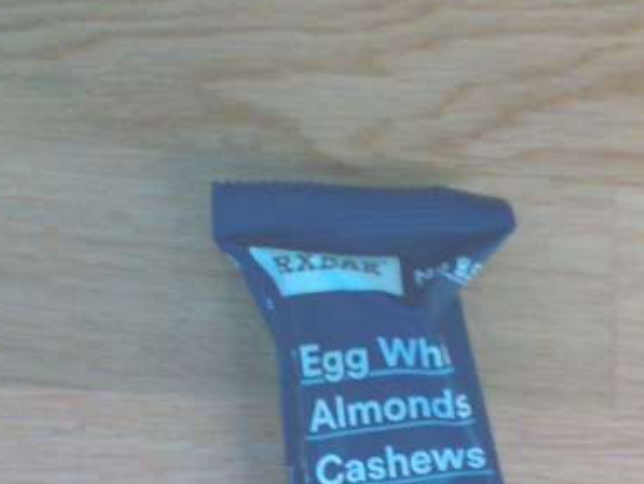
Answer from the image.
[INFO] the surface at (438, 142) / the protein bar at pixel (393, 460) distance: 8 cm.
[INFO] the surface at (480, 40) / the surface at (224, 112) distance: 6 cm.
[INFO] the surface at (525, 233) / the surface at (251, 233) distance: 6 cm.
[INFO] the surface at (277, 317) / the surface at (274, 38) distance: 7 cm.
